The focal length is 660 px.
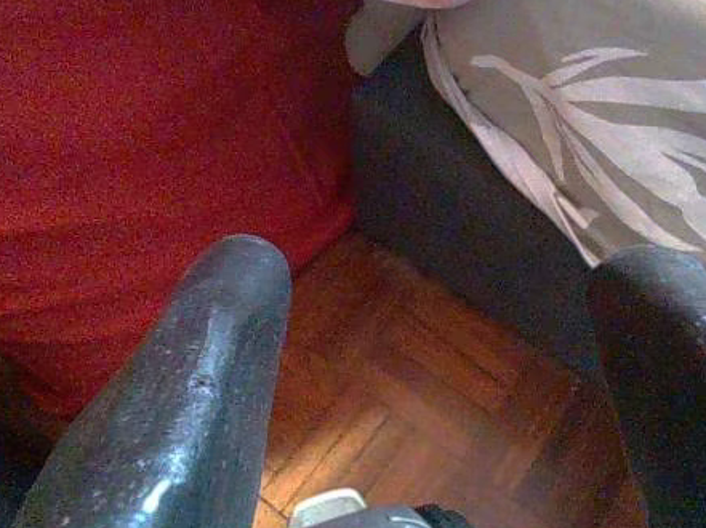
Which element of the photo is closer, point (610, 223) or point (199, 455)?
point (199, 455)

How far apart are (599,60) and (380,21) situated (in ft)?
0.78

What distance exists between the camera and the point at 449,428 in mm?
581

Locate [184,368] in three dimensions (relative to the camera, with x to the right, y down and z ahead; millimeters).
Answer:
(-17, 11, 67)

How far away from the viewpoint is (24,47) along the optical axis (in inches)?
12.68

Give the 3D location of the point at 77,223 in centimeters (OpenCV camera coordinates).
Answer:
(-17.5, -2.6, 42.1)

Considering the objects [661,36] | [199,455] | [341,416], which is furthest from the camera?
[341,416]

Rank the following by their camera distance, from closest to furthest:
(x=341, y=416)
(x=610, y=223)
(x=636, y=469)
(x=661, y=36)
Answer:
(x=636, y=469) < (x=661, y=36) < (x=610, y=223) < (x=341, y=416)

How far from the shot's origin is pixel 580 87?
1.014 feet

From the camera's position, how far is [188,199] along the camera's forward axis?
468mm

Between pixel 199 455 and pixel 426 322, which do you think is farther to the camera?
pixel 426 322

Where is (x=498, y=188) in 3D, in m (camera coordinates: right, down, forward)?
(0.093, -0.049, 0.411)

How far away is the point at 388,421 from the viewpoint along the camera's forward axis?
1.924 ft

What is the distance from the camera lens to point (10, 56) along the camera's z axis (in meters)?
0.32

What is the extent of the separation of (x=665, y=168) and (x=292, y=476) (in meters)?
0.41

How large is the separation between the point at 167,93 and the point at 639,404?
36.3cm

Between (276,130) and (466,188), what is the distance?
0.503ft

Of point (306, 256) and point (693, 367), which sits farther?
point (306, 256)

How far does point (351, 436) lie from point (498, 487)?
5.34 inches

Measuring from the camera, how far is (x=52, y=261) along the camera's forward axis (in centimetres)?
43.3

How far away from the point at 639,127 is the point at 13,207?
34.6cm

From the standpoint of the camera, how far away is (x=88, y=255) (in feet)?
1.47

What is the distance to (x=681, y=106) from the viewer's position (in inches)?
11.02
